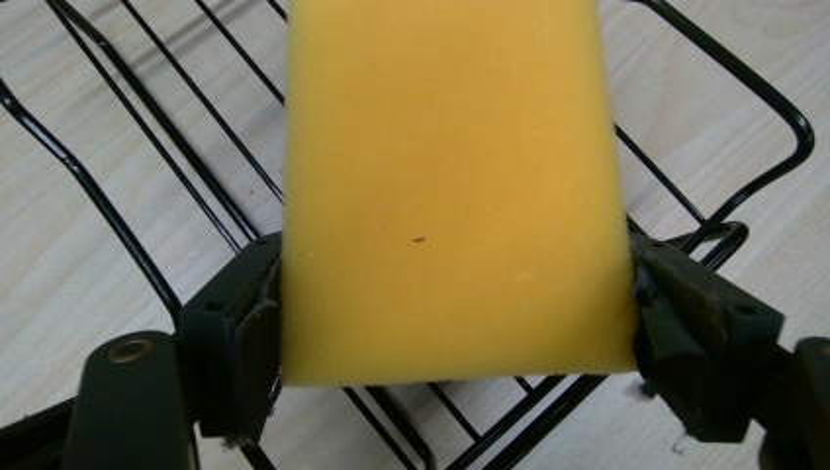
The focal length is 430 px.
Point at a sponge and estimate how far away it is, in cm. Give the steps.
Position in the image: (457, 259)
Edges: (286, 192), (619, 192)
Span in the image = 619 − 286 = 333 px
True span ≈ 6.4 cm
Depth = focal length × true span ÷ span in the image = 430 × 6.4 ÷ 333 = 8.3 cm
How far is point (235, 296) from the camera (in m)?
0.07
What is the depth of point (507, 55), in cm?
8.3
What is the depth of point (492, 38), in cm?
8.3
